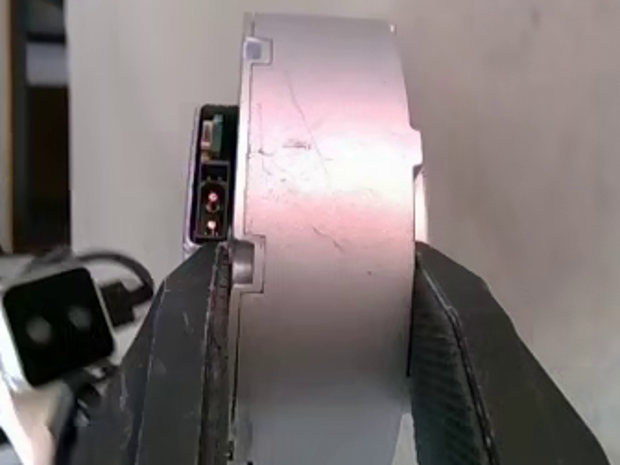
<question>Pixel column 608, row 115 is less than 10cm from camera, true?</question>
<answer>No</answer>
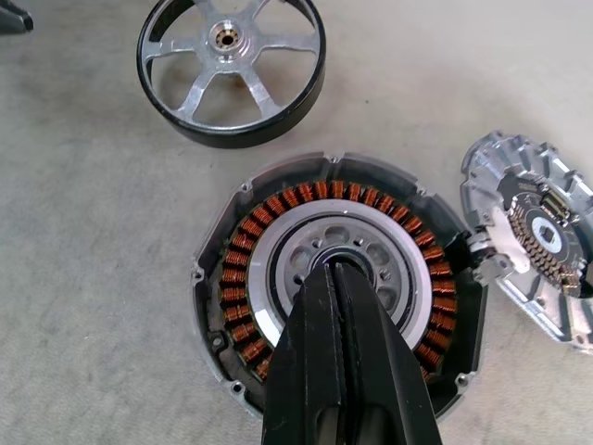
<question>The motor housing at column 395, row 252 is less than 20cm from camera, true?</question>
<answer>Yes</answer>
